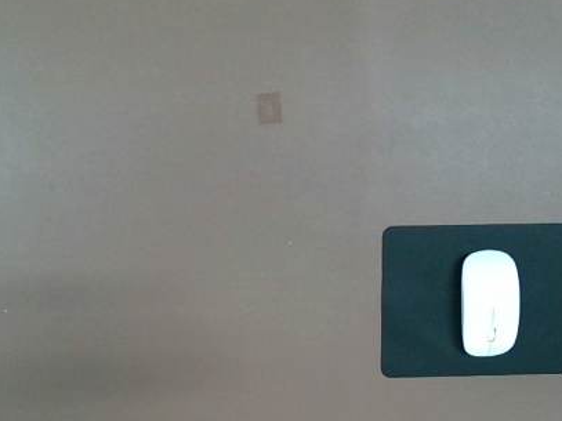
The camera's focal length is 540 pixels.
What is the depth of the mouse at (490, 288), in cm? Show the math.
True size ≈ 10.9 cm
Opposite edges: (490, 250), (490, 355)
Apparent size = 355 - 250 = 105 px
Depth = focal length * true size / apparent size = 540 * 10.9 / 105 = 56.1 cm
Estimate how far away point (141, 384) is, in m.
0.575
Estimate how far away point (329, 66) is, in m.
0.525
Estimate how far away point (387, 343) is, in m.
0.569
